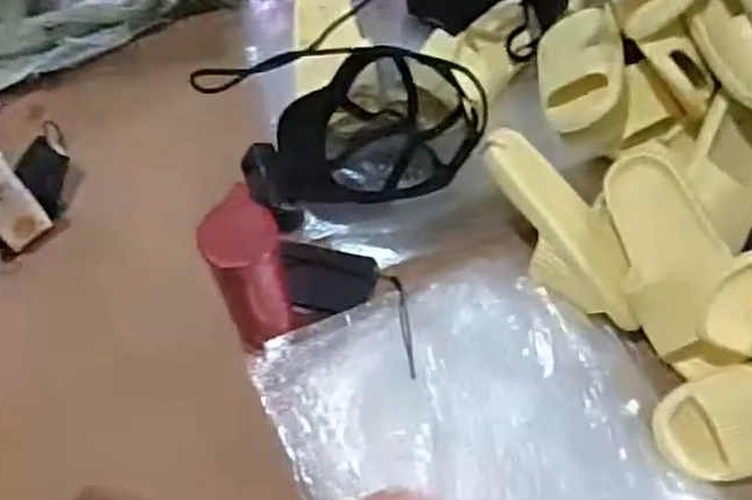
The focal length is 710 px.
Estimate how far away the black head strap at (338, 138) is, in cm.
84.9
